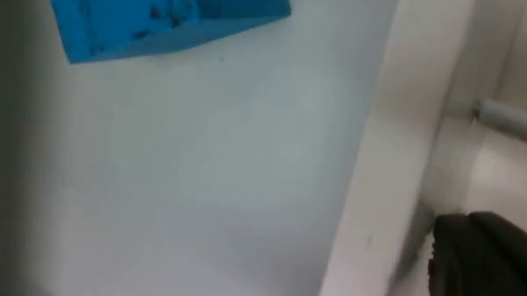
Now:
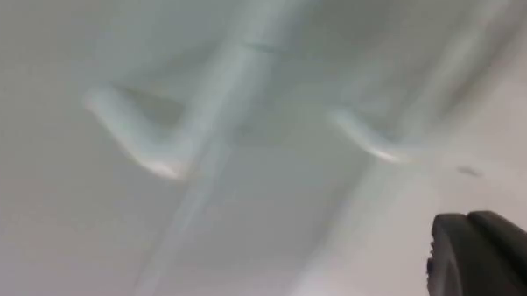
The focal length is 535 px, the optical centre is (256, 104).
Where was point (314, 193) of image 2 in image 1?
[113, 225]
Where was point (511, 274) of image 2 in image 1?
on the gripper
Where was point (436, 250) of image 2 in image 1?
on the gripper
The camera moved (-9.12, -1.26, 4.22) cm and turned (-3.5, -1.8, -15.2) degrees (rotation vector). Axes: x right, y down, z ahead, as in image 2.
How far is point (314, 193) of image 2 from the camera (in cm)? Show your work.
Same point in image 1: (113, 225)
Lens distortion: small
Corrected for the turn = (113, 225) rotated by (3.5, 1.8, 15.2) degrees = (110, 152)
Shift in x = 110 - 314 = -204 px
Pixels from centre = 110 - 256 = -146 px
Depth = (focal length * move right - pixels from centre * move ahead) / shift = (535 * (-9.12) - (-146) * 4.22) / (-204) = (-4879.2 - (-616.12)) / (-204) = -4263.08 / (-204) = 20.9 cm
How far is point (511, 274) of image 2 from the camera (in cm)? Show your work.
Same point in image 1: it moves with the camera, so can't triangulate
Depth ≈ 9.0 cm
